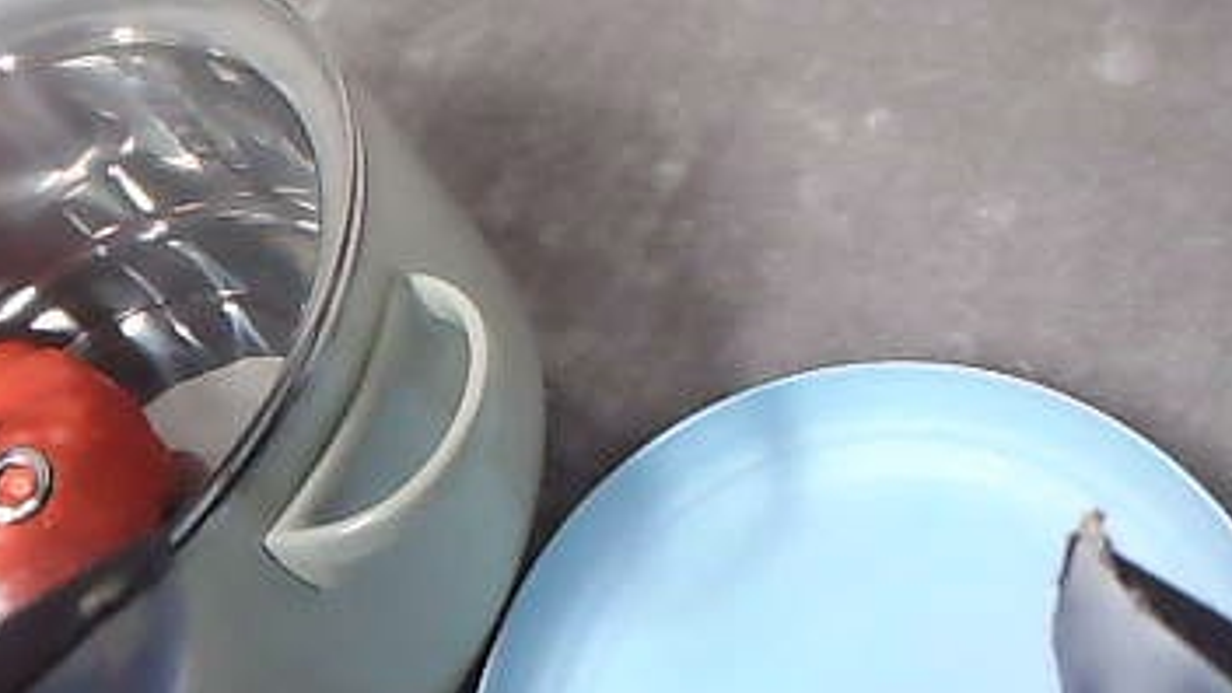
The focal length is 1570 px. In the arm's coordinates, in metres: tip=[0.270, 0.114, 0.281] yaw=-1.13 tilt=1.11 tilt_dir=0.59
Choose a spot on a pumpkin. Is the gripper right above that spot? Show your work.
Pumpkin: at (12, 477)
Going straight down, the gripper lands: below the image
Error right in the image ≈ -0.195 m
Error up in the image ≈ 0.140 m
Image right, in the arm's axes = (cos(yaw), sin(yaw)) = (cos(-1.13), sin(-1.13)) = (0.427, -0.904)
Image up, in the arm's axes = (-sin(yaw), cos(yaw)) = (0.904, 0.427)
Move = error right * image right + error up * image up = -0.195 * (0.427, -0.904) + 0.140 * (0.904, 0.427) = (0.043, 0.236) m
Goal = tip + move = (0.270, 0.114) + (0.043, 0.236) = (0.313, 0.350) m
Distance to move = sqrt(0.043^2 + 0.236^2) = 0.240 m
Lined up (within 0.02 m)? 0.240 >= 0.02, so no
